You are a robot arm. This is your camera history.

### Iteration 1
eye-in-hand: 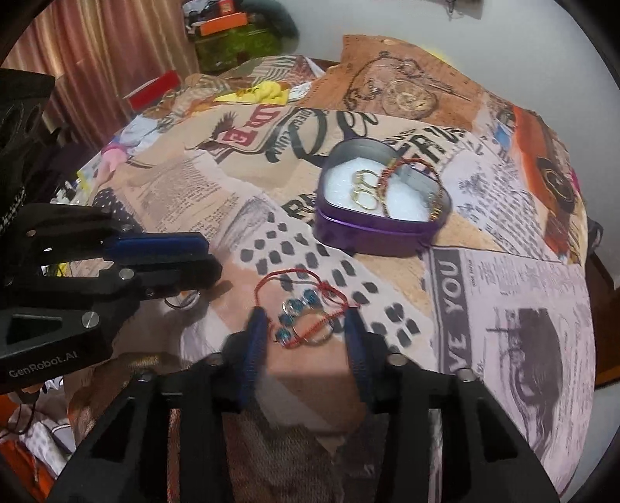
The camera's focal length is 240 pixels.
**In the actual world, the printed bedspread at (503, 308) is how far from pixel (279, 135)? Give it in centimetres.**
27.8


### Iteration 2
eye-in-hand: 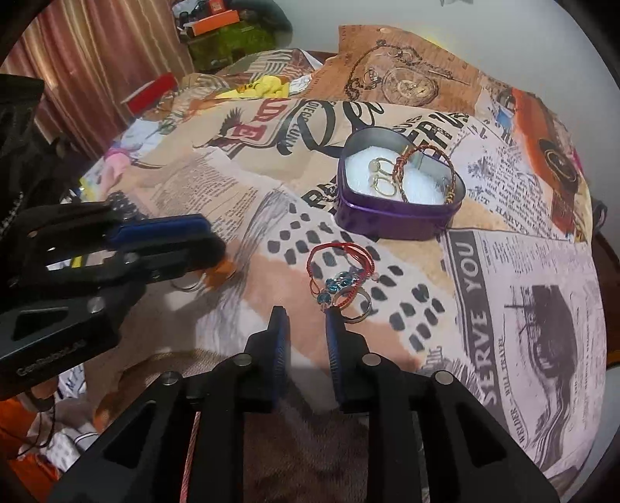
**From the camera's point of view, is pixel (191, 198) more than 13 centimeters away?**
yes

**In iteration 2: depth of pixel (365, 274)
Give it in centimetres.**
14.2


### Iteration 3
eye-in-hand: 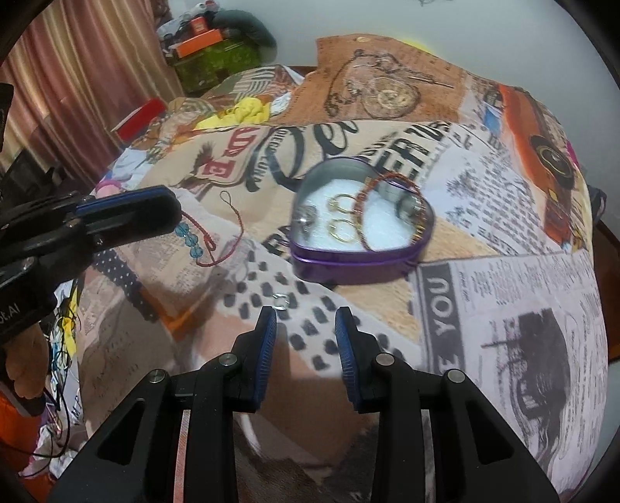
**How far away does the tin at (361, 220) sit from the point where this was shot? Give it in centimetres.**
15.6

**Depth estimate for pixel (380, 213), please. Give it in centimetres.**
16.0

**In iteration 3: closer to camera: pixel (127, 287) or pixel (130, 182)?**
pixel (127, 287)

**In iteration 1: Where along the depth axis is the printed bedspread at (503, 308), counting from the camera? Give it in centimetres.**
12.9


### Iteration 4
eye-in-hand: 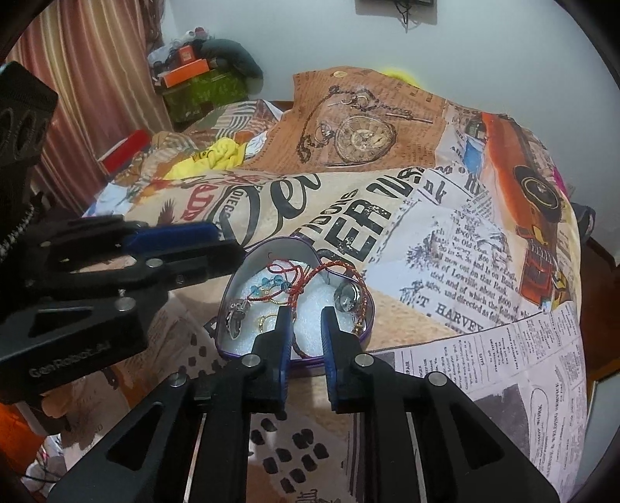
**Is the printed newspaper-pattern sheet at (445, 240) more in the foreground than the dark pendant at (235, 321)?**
no

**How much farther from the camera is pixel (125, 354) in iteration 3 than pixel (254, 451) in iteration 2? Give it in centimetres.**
5.5

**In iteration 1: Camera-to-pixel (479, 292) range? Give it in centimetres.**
13.8

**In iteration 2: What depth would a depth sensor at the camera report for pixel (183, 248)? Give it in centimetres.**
9.9

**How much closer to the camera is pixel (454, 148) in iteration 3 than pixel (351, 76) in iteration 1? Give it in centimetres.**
23.6

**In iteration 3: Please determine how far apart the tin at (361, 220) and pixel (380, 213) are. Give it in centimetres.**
1.7

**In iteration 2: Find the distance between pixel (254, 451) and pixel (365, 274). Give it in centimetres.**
11.6

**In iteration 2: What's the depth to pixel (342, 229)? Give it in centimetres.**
16.0

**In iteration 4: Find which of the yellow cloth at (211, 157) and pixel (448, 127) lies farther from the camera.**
yellow cloth at (211, 157)

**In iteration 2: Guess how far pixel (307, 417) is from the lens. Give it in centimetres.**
9.1

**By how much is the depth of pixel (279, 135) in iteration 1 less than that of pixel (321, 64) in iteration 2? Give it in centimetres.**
45.5

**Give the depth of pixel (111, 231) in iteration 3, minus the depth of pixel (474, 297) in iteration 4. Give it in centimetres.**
-9.5

